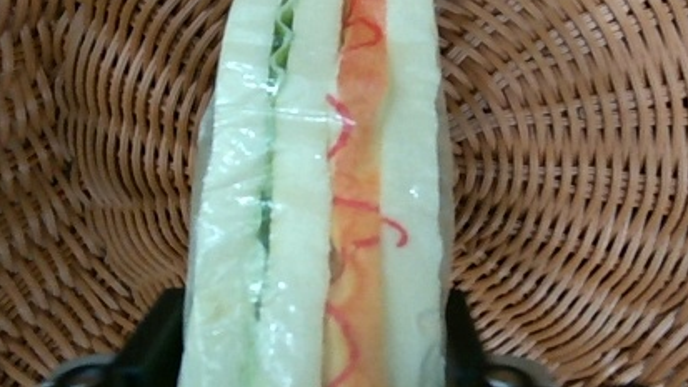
> Of the two upright gridlines in a rule-of-thirds overlay, which one, left or right, is closer to the round reddish-brown wicker basket at (628, 34)?
right
> Does hugging the left side of the frame give more or less clearance from the round reddish-brown wicker basket at (628, 34) than hugging the right side?
more
